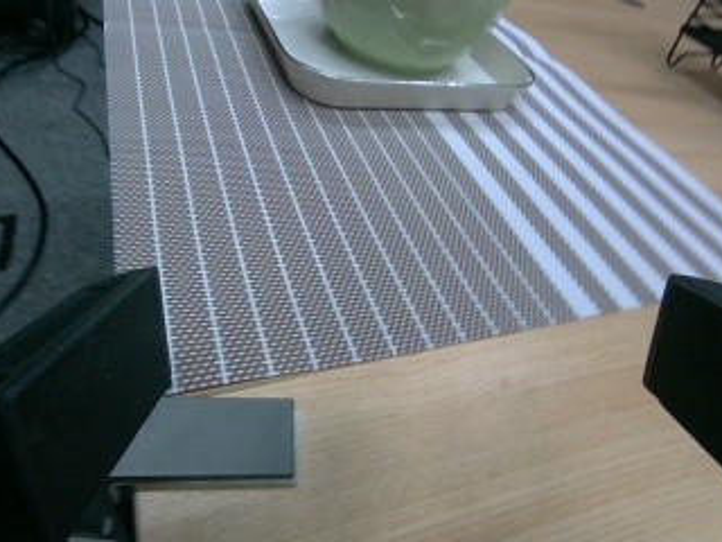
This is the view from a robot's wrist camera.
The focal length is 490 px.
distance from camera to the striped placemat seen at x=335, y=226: 18.9 cm.
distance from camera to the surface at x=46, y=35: 138.4 cm.
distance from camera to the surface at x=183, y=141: 20.5 cm.
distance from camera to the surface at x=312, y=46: 28.8 cm.
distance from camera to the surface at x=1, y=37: 132.7 cm.
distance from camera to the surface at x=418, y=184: 22.0 cm.
